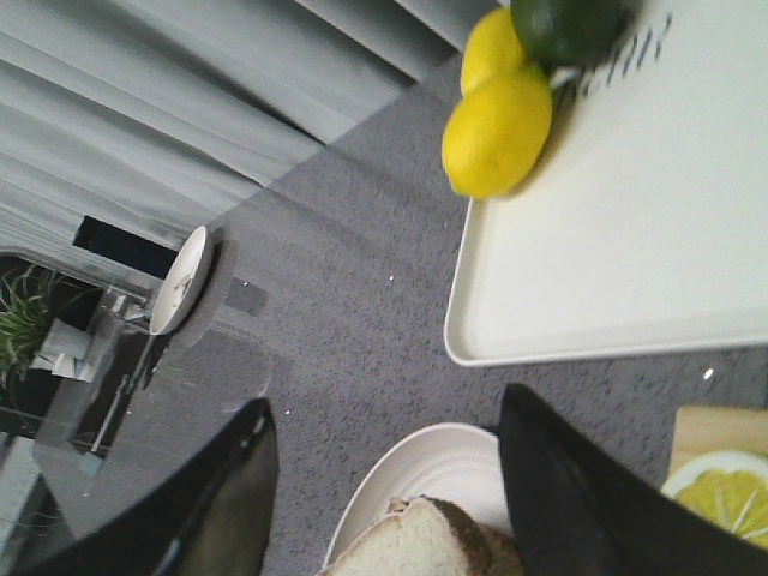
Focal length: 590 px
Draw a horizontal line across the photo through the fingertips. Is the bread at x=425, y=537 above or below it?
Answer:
below
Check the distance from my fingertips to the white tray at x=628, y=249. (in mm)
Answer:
roughly 225 millimetres
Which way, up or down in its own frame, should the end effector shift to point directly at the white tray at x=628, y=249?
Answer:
down
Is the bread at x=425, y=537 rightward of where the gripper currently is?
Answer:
yes
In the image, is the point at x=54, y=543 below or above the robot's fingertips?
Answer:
below
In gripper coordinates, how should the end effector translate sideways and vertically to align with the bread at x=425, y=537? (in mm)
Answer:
15 millimetres right, then 121 millimetres down
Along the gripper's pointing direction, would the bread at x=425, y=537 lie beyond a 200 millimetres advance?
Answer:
no
